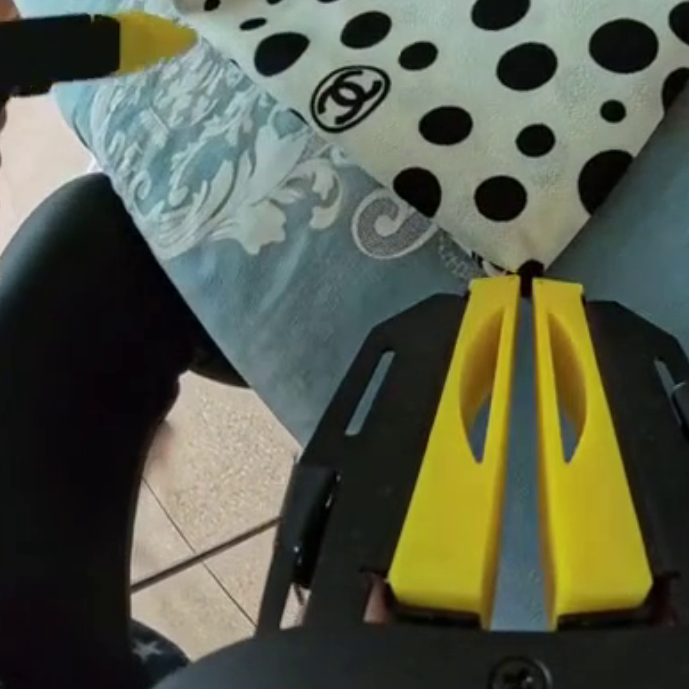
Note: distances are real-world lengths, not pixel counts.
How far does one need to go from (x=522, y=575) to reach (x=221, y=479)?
102.9 cm

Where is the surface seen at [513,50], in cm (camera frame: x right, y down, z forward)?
(7.4, -14.4, 20.7)

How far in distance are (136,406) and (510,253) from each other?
32.1cm

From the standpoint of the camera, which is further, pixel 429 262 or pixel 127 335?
pixel 127 335

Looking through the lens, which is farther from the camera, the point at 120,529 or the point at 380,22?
the point at 120,529

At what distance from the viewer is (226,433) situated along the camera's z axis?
44.66 inches

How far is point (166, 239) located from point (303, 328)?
0.129 metres

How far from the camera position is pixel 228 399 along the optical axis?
1132 mm

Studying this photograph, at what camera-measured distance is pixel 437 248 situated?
9.30 inches

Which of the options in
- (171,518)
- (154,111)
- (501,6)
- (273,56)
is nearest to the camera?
(501,6)

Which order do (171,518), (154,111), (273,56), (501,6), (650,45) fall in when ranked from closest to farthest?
(650,45) → (501,6) → (273,56) → (154,111) → (171,518)

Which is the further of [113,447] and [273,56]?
[113,447]

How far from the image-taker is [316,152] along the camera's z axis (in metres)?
0.275

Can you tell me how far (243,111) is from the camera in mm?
305

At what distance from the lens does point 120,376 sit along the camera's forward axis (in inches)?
15.02

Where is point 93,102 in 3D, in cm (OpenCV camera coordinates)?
(-23.5, -19.7, 39.8)

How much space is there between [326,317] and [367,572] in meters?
0.205

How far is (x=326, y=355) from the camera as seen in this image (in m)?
0.265

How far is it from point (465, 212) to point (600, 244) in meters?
0.064

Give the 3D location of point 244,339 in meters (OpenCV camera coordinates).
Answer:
(-0.058, -0.003, 0.295)

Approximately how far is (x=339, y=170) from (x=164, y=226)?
0.136 meters

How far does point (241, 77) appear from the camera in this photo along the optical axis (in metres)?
0.310

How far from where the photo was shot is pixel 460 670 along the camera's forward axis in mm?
49
